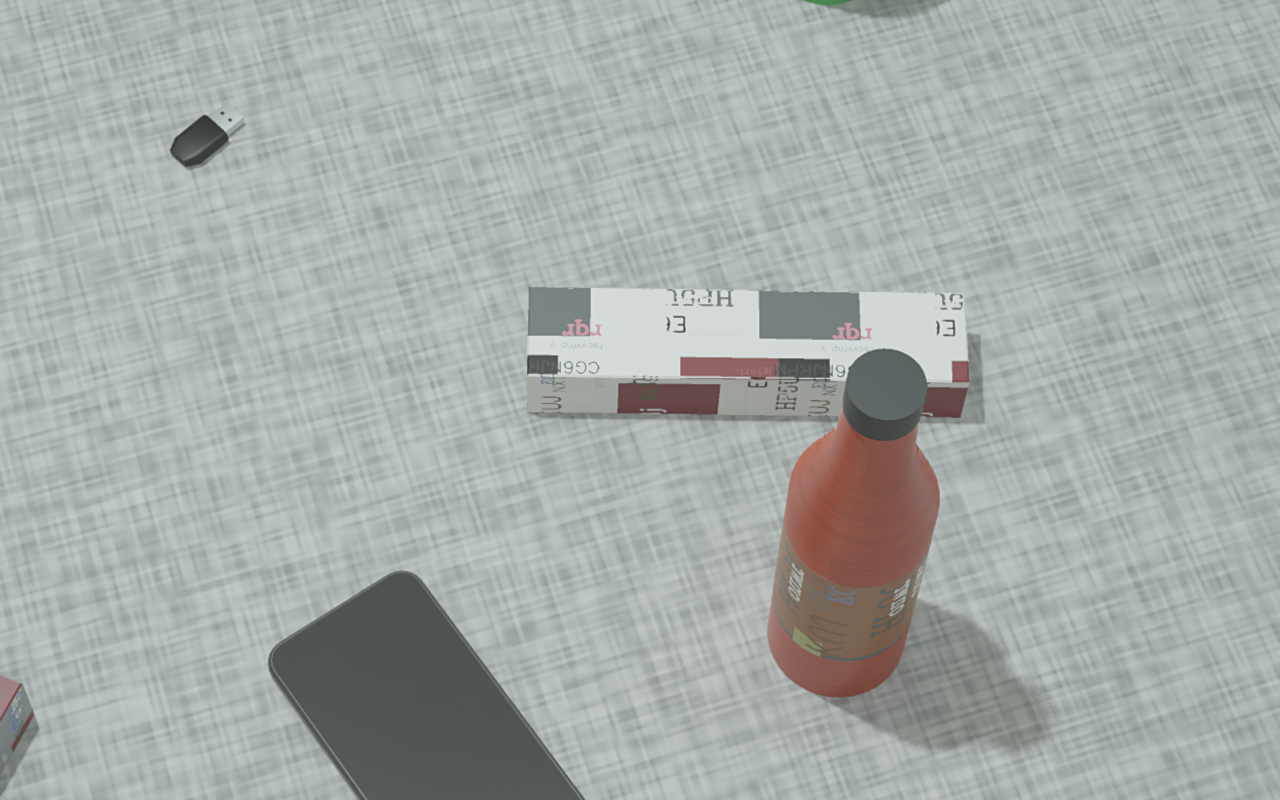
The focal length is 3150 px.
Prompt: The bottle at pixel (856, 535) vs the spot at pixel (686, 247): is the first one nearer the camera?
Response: yes

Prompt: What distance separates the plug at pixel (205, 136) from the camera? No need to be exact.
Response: 5 ft, roughly.

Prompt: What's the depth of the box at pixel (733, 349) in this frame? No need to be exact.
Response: About 5 ft.

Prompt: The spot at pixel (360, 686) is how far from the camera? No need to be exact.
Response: It's 4 ft away.

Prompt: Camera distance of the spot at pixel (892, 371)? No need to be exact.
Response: Roughly 4 ft from the viewpoint.

